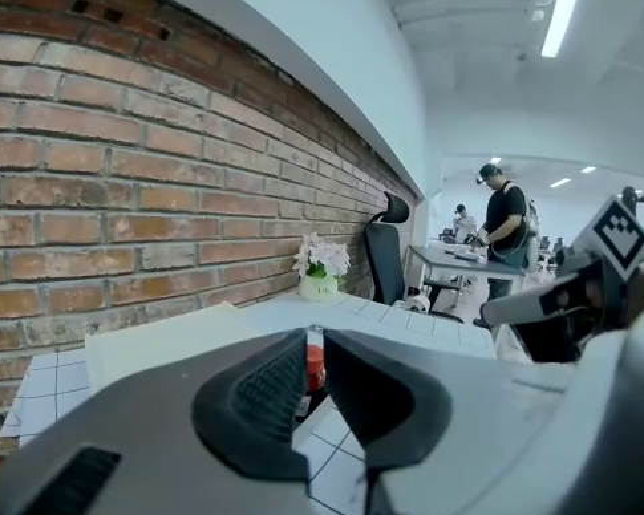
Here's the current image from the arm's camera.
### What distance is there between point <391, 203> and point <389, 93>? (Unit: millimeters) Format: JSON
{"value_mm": 653}

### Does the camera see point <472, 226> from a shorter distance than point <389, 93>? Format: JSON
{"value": false}

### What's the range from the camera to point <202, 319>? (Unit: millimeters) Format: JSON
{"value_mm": 302}

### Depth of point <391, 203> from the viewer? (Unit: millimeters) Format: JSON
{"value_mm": 1009}

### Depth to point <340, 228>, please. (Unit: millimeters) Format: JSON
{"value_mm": 921}

